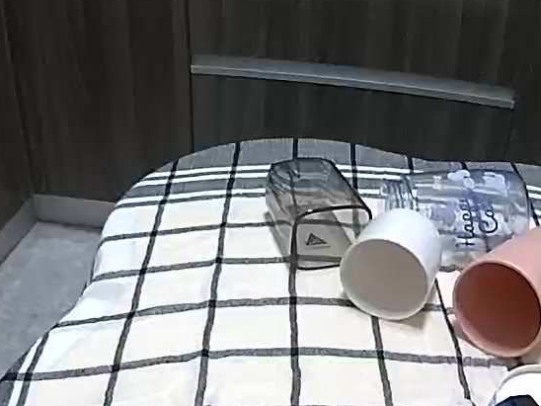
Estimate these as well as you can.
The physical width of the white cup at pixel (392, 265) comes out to 6.4 centimeters.
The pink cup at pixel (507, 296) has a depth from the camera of 40.6 centimeters.
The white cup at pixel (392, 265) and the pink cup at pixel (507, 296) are 9.1 centimeters apart.
